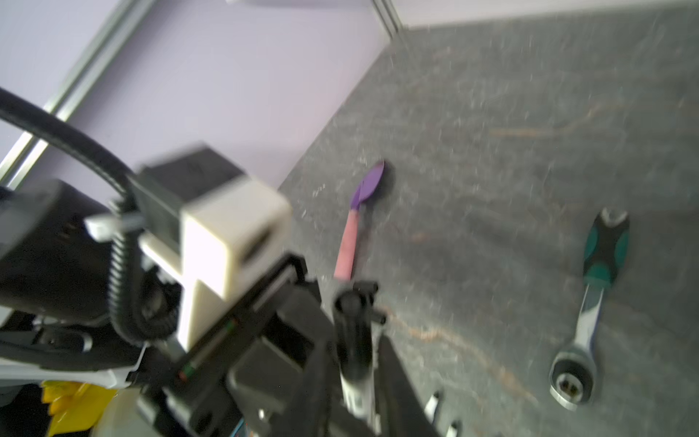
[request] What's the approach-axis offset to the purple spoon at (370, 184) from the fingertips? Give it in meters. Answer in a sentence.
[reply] The approach-axis offset between the TCP and the purple spoon at (370, 184) is 0.314 metres.
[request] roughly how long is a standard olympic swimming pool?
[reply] an olympic pool is 50 metres long.
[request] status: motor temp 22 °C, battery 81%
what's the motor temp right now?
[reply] the motor temp is 22 °C.
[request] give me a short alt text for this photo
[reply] a robot gripper over a grey surface with a spoon and a ratchet lying on it.
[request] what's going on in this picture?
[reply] a black and white robot gripper is hovering over a grey tabletop where a spoon with a pink handle and a ratchet with a dark green and black handle are lying.
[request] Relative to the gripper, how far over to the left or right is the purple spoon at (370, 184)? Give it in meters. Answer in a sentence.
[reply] Seen from the wrist camera, the purple spoon at (370, 184) is offset from the fingertips by 0.028 metres to the right.
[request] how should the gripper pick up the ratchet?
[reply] close the fingers around the middle of its handle and lift it steadily, since the metal head may make it tip.
